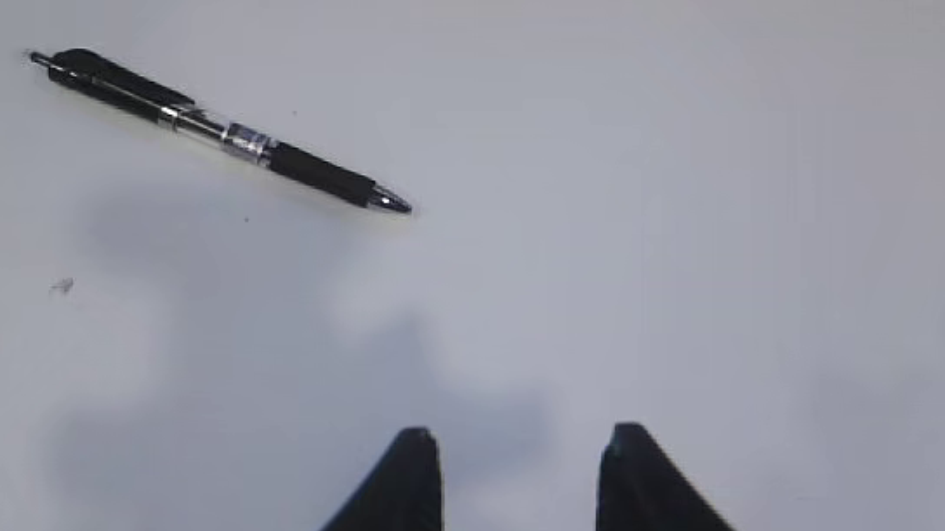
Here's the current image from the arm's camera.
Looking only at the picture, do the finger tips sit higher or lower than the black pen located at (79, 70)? The finger tips are lower in the picture.
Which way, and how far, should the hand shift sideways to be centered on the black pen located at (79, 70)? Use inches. About 6.0 in to the left, I think.
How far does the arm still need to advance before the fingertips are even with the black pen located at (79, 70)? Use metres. Roughly 0.217 m ahead of the tips.
